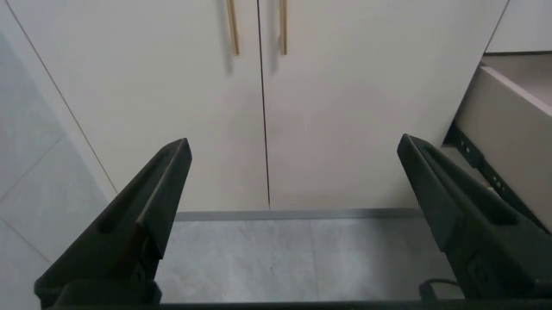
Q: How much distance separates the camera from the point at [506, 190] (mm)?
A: Close to 468 millimeters.
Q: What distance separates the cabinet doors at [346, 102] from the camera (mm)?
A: About 554 millimeters from the camera.
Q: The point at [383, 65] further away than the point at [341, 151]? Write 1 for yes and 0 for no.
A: 0
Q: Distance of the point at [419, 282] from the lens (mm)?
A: Around 711 millimeters.
